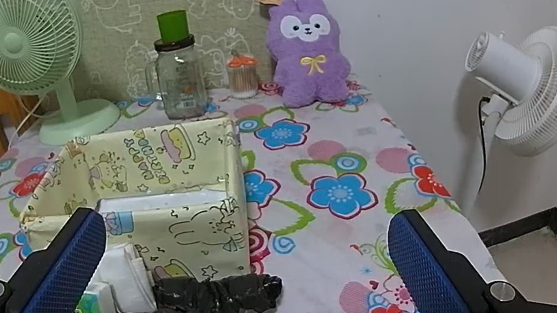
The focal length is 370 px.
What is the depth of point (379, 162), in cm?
45.6
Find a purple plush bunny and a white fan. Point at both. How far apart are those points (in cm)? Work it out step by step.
Purple plush bunny: pixel (303, 32), depth ≈ 64.3 cm
White fan: pixel (538, 81), depth ≈ 56.9 cm
Gap across the image ≈ 48.6 cm
Depth gap = 64.3 - 56.9 = 7.4 cm
Distance = sqrt(gap across the image^2 + depth gap^2) = sqrt(48.6^2 + 7.4^2) = 49.2 cm
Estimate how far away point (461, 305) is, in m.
0.063
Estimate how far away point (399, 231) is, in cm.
10.3
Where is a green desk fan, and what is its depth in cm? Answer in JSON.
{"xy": [22, 22], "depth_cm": 48.8}
